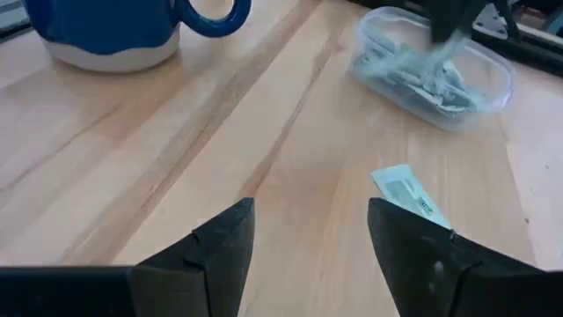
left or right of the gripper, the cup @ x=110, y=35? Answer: Left, that's it.
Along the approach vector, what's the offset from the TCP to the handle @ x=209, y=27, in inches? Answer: The handle @ x=209, y=27 is 6.7 inches ahead.
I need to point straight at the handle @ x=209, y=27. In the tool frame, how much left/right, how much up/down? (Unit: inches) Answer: Move the gripper 2.9 inches to the left and 3.0 inches up.
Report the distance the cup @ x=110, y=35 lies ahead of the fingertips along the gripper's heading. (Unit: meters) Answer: 0.117 meters from the fingertips.
